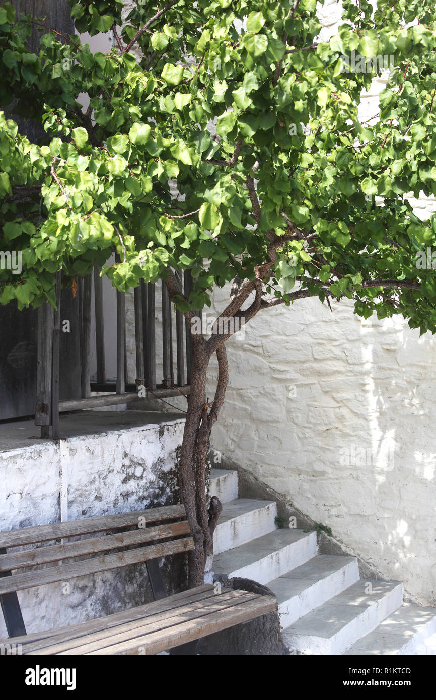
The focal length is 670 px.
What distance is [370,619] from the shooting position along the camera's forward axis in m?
4.09

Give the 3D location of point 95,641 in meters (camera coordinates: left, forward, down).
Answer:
(0.48, 2.64, 1.14)

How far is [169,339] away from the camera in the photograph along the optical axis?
14.6ft

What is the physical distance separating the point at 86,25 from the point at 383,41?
1.73 metres

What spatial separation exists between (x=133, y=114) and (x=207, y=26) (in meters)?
0.46

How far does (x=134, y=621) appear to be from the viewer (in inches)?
114

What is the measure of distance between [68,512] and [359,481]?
2.25 metres

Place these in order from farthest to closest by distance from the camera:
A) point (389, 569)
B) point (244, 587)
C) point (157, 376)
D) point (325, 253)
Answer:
point (157, 376) > point (389, 569) > point (244, 587) > point (325, 253)

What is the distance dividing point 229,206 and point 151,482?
2053 mm

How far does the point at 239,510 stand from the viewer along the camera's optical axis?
4.63 meters

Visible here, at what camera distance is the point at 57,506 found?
10.7ft

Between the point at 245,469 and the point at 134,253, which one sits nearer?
the point at 134,253

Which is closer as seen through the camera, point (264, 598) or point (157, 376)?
point (264, 598)

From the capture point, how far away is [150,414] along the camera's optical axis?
4535 mm

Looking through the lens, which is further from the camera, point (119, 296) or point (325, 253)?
point (119, 296)

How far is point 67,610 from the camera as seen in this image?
10.8 feet

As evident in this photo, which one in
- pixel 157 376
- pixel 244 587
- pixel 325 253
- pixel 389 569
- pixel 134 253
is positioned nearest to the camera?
pixel 134 253

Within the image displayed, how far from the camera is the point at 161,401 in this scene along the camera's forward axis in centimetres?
546

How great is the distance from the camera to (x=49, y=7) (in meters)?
4.64

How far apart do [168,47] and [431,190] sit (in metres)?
1.63

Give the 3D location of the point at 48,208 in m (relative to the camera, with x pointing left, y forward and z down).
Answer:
(0.59, 2.34, -0.49)

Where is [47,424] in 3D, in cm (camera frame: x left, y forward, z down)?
(85, 337, 37)
